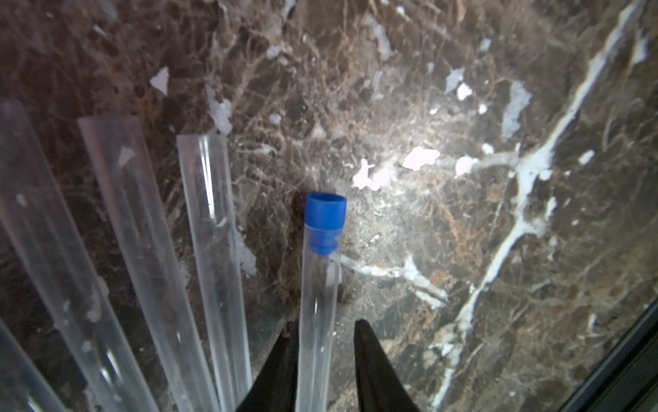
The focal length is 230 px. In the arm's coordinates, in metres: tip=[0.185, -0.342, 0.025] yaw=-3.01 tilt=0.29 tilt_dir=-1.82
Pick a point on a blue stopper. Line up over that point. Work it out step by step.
Blue stopper: pixel (326, 214)
Spot straight below the gripper: (321, 314)
Error right in the picture ≈ 0.001 m
Error up in the picture ≈ 0.046 m
Picture right, in the arm's axes = (cos(yaw), sin(yaw)) = (cos(-3.01), sin(-3.01)) = (-0.991, -0.131)
Picture up, in the arm's axes = (-sin(yaw), cos(yaw)) = (0.131, -0.991)
Move = error right · picture right + error up · picture up = 0.001 · (-0.991, -0.131) + 0.046 · (0.131, -0.991) = (0.005, -0.046) m
Target = tip + move = (0.185, -0.342) + (0.005, -0.046) = (0.190, -0.388) m
Length of the move = √(0.005² + (-0.046)²) = 0.046 m
Lined up already (within 0.02 m)? 0.046 ≥ 0.02, so no
